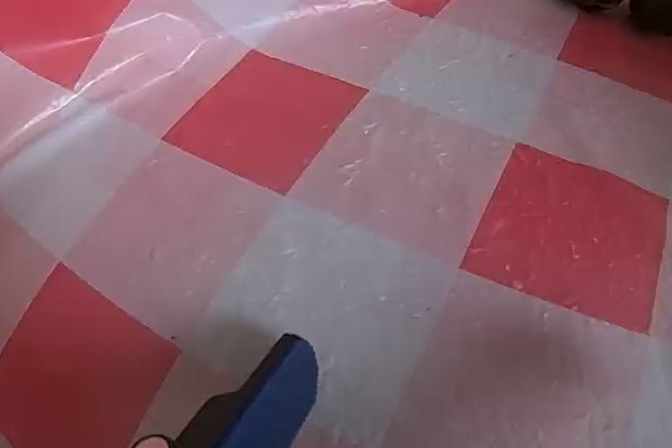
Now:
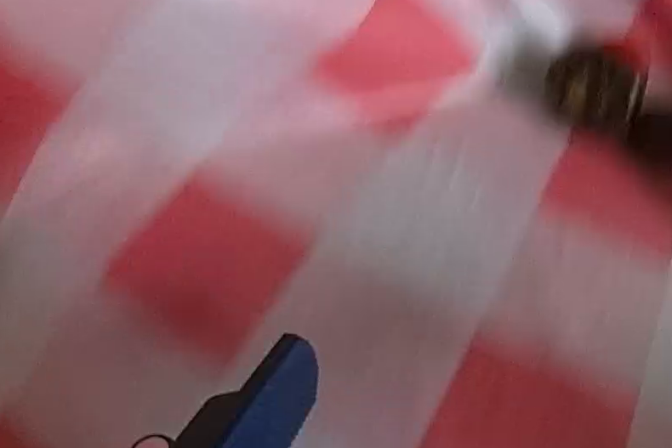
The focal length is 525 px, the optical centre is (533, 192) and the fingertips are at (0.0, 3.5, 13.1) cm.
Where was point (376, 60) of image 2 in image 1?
out of view
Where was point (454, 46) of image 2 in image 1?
out of view
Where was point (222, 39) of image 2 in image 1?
out of view
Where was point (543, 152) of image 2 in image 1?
[555, 25]
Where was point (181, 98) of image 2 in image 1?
out of view
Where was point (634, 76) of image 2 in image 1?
out of view
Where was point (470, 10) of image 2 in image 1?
out of view
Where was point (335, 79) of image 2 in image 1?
out of view
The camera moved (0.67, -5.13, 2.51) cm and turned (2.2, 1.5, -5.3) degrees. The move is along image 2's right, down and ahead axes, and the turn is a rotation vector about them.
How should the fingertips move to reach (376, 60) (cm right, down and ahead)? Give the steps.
In image 1: out of view, so can't triangulate
Depth ≈ 18.6 cm
Right of the camera ≈ -5.9 cm
Down from the camera ≈ -4.9 cm
Offset = (right, down, depth) − fingertips = (-5.9, -4.9, 18.6) − (0.0, 3.5, 13.1) = (-5.9, -8.4, 5.5) cm
Is that point where the fingertips would close? no
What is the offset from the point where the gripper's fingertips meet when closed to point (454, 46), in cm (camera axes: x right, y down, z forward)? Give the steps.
In image 1: out of view, so can't triangulate
Depth ≈ 20.9 cm
Right of the camera ≈ -3.3 cm
Down from the camera ≈ -6.0 cm
Offset = (right, down, depth) − fingertips = (-3.3, -6.0, 20.9) − (0.0, 3.5, 13.1) = (-3.3, -9.5, 7.8) cm
Is that point where the fingertips would close? no
